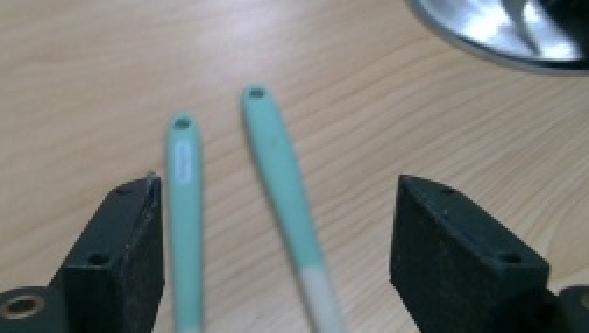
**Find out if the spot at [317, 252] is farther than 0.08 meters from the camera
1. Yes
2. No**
1.

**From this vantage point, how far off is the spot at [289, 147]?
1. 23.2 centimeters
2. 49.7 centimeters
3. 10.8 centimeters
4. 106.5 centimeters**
1.

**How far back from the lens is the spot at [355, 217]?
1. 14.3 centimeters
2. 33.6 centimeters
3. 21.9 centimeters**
3.

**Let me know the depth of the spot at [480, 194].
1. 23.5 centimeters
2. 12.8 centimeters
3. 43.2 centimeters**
1.

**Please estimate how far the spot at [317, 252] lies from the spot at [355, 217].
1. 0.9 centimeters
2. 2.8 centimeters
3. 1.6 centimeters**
2.

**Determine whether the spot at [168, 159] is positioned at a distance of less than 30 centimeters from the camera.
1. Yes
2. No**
1.

